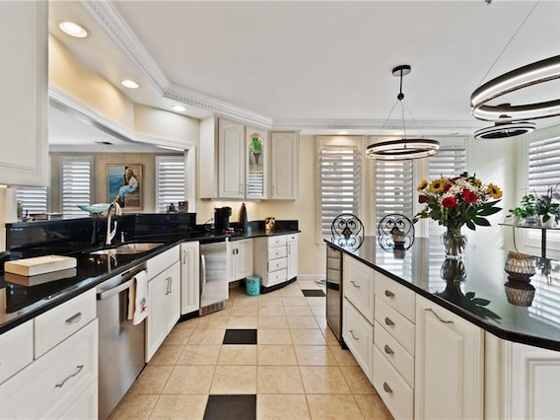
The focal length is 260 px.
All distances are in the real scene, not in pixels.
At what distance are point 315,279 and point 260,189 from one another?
1.95 metres

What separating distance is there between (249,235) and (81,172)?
7.31ft

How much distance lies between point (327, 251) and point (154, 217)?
2105 mm

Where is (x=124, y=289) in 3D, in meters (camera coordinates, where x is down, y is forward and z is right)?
(0.49, 1.55, -0.96)

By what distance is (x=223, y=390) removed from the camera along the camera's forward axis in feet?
5.92

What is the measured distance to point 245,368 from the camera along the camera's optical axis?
208 cm

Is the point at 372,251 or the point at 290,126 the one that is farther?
the point at 290,126

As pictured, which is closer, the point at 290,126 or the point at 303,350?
the point at 303,350

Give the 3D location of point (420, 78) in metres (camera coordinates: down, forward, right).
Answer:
(-1.46, 2.98, 1.55)

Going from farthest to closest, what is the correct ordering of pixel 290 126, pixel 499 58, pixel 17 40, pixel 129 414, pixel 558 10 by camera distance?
pixel 290 126 > pixel 499 58 > pixel 558 10 > pixel 129 414 > pixel 17 40

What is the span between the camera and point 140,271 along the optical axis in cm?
178

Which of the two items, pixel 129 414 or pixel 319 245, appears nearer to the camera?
pixel 129 414

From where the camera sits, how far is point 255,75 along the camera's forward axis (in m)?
2.85

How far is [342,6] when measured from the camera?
6.09ft

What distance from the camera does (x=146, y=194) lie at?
124 inches

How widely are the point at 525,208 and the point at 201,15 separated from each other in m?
5.18

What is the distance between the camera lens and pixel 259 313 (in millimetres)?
3201

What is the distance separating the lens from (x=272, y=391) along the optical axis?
1.82m

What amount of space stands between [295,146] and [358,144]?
1.21 m

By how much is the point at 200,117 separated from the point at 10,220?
264 cm

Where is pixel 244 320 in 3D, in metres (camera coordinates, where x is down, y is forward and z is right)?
(1.27, 2.96, -0.42)

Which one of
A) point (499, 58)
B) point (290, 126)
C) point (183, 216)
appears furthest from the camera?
point (290, 126)

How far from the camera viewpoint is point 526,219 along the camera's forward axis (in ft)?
13.9
